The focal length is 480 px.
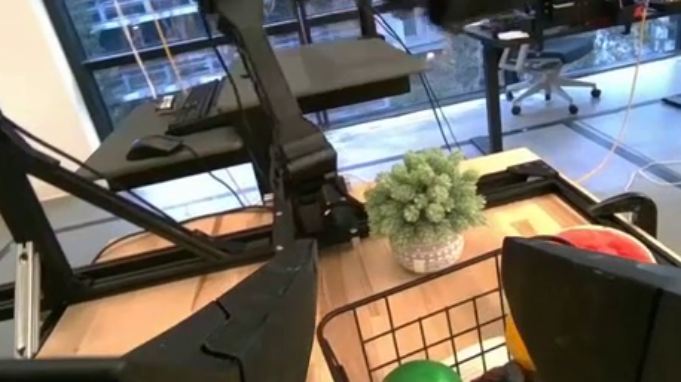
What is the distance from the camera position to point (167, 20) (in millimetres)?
3429

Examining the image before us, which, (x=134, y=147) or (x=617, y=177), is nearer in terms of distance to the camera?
(x=134, y=147)

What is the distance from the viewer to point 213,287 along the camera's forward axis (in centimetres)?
66.0

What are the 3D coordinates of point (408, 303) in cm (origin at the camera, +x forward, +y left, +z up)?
(54.9, -7.8, -12.8)

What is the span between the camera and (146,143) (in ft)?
3.413

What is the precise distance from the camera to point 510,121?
3.558m

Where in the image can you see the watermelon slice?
(610, 244)

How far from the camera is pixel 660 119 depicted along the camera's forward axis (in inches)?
120.98

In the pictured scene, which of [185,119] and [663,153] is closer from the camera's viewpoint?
[185,119]

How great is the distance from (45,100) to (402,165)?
3497mm

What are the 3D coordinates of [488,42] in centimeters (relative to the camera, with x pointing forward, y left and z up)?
(247.9, -78.5, 78.8)

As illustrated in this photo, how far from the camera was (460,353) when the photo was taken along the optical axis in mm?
465

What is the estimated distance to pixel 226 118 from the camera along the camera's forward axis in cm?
110.3

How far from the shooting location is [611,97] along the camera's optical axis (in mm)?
3548

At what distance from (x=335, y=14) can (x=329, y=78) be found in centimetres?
260.2

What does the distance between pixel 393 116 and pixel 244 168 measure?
2983 mm

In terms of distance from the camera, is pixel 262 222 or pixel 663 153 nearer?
pixel 262 222

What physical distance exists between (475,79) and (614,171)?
1407mm
